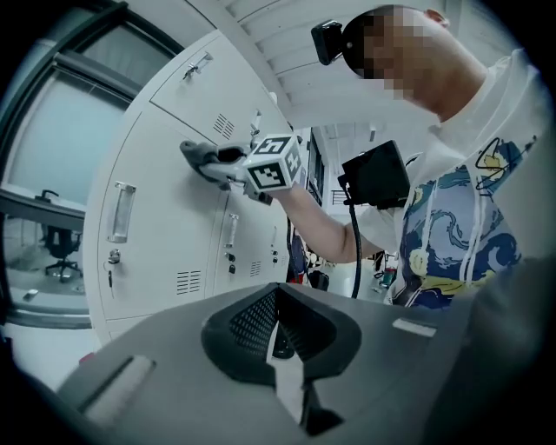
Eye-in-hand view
extra camera distance point <261, 237> compared to point <294, 154> ... 34.7 cm
less depth (point <264, 194> vs point <276, 209>) ... point <264, 194>
estimated depth of point <195, 283> ... 29.6 cm
sensor-to-point <205, 288> distance ... 32.1 cm
depth at point <181, 214> ... 26.0 cm
